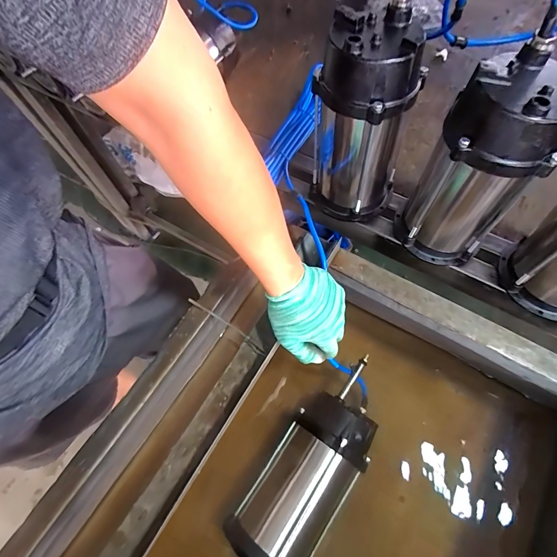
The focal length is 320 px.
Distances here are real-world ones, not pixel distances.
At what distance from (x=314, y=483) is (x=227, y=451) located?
179 mm

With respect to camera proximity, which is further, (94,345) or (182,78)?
(94,345)

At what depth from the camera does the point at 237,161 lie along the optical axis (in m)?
0.268

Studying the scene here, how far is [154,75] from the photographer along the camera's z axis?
21.5 cm

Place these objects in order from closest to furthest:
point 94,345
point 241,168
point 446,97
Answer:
point 241,168 → point 94,345 → point 446,97

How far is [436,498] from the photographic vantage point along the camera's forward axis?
0.483m

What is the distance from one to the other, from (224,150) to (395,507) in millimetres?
572

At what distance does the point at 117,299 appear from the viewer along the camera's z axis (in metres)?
0.554

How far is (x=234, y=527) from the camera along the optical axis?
473 millimetres

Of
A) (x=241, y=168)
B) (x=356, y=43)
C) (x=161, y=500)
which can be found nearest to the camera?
(x=241, y=168)

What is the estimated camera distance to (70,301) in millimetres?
423

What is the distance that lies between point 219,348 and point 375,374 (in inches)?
11.77

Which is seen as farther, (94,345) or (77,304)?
(94,345)

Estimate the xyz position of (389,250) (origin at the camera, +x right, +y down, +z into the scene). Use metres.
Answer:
(0.198, -0.048, 0.564)

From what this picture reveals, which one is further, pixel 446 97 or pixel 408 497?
pixel 446 97

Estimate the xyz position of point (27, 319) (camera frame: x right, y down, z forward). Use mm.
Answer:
(-264, 44, 363)

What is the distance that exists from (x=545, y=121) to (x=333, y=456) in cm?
48.9

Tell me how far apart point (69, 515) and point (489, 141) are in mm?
666

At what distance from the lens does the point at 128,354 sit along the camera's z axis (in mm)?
564

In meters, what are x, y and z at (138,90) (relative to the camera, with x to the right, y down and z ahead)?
(-0.089, -0.121, 0.219)

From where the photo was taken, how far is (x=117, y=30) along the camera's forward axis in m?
0.189

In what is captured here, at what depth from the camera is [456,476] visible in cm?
48.7

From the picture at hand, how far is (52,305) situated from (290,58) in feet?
2.455
